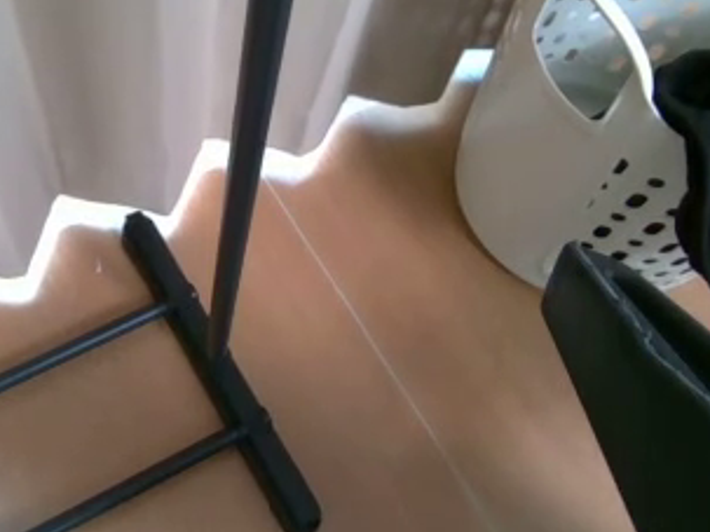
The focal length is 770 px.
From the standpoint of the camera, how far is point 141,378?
80.7cm

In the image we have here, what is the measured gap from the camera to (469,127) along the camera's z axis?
3.084ft

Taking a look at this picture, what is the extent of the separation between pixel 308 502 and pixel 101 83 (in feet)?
1.472

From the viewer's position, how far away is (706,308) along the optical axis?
39.68 inches

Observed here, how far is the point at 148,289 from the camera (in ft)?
2.816

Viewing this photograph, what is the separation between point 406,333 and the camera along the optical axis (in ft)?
2.968

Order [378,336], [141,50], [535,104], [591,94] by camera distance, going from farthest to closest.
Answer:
[591,94], [378,336], [535,104], [141,50]

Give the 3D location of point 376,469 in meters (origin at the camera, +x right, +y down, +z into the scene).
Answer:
(0.020, 0.215, 0.817)

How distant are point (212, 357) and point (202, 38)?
0.320m

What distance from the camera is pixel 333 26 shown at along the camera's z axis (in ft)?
2.551

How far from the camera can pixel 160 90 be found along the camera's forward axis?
69.2 centimetres

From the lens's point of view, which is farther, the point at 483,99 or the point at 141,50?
the point at 483,99

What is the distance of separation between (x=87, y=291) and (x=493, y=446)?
48.1cm

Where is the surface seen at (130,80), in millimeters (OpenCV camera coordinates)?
(-203, -167, 675)

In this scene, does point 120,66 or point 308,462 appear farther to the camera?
point 308,462

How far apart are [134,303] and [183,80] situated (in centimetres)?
26.2

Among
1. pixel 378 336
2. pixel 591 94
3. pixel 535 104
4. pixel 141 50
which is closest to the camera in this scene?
pixel 141 50

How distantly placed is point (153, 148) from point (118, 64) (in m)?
0.121

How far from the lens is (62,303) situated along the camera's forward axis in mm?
831

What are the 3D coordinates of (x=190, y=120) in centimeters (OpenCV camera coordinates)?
(-18.0, -15.9, 82.8)

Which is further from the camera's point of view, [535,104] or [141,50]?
[535,104]

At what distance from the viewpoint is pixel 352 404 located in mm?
847

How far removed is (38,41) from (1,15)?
0.054 metres
